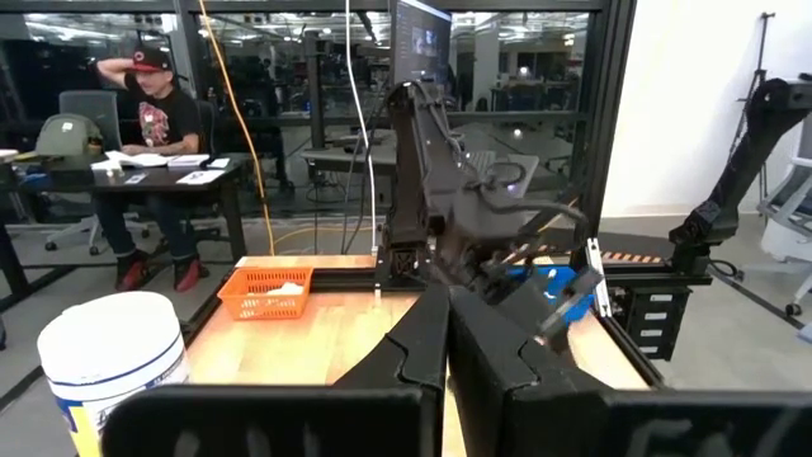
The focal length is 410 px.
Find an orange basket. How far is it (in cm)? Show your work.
Location: (251, 305)
Edges: (218, 294), (308, 292)
Apparent size = sqrt((308 - 218)^2 + (294 - 292)^2) = 90 px
Actual size: about 16.3 cm
Distance from the camera = focal length * actual size / apparent size = 410 * 16.3 / 90 = 74.3 cm
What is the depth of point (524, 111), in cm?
335.0
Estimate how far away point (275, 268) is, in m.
0.849
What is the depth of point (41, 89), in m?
3.142
